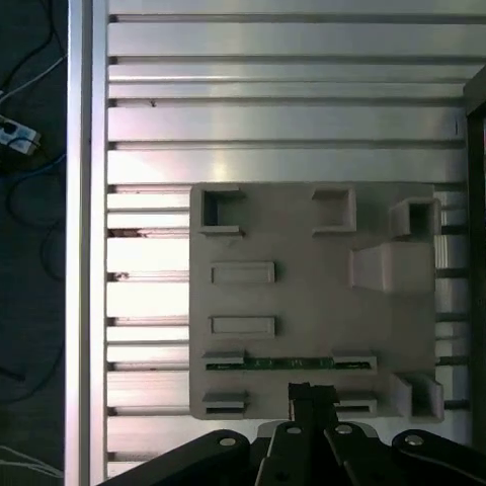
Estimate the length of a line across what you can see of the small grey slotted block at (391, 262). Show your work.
Physical size ≈ 2.8 cm
Opposite edges: (391, 242), (391, 293)
Apparent size = 293 - 242 = 51 px
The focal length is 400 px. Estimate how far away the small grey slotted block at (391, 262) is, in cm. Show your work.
Depth = focal length * physical size / apparent size = 400 * 2.8 / 51 = 22.0 cm
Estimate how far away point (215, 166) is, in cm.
36.3
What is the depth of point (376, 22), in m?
0.369
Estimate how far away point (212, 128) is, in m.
0.364
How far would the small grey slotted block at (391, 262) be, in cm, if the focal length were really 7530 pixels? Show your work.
Depth = focal length * physical size / apparent size = 7530 * 2.8 / 51 = 413.4 cm
